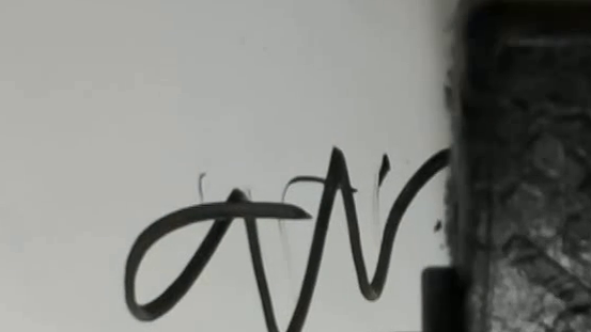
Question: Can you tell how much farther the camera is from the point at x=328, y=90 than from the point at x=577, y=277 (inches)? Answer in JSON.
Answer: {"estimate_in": 3.4}

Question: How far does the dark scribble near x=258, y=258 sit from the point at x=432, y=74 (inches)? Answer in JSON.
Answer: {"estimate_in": 3.0}

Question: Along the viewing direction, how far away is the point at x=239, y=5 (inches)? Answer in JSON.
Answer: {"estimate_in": 8.8}

